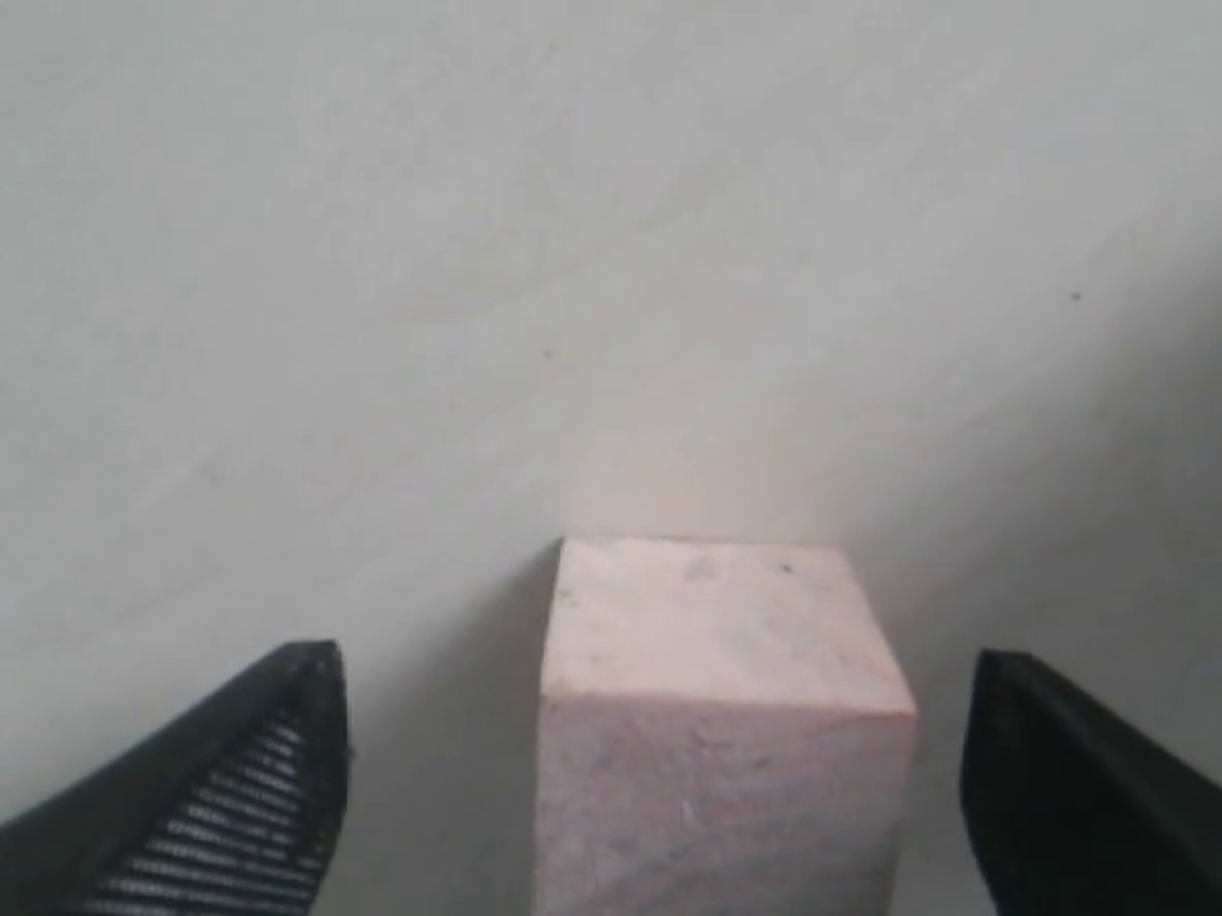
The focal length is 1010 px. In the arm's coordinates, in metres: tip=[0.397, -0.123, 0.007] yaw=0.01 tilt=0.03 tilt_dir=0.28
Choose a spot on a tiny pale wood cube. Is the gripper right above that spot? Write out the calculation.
Tiny pale wood cube: at (714, 747)
Spot straight below the gripper: (671, 721)
Offset right in the picture ≈ 0.003 m
Offset up in the picture ≈ 0.010 m, after correcting for the viewing angle (in raw pixels, the point is below the landing spot)
Picture right, in the arm's axes = (cos(yaw), sin(yaw)) = (cos(0.01), sin(0.01)) = (1.000, 0.010)
Picture up, in the arm's axes = (-sin(yaw), cos(yaw)) = (-0.010, 1.000)
Move = offset right × picture right + offset up × picture up = 0.003 × (1.000, 0.010) + 0.010 × (-0.010, 1.000) = (0.003, 0.010) m
Goal = tip + move = (0.397, -0.123) + (0.003, 0.010) = (0.400, -0.113) m
Length of the move = √(0.003² + 0.010²) = 0.010 m
Lined up (within 0.02 m)? 0.010 < 0.02, so yes
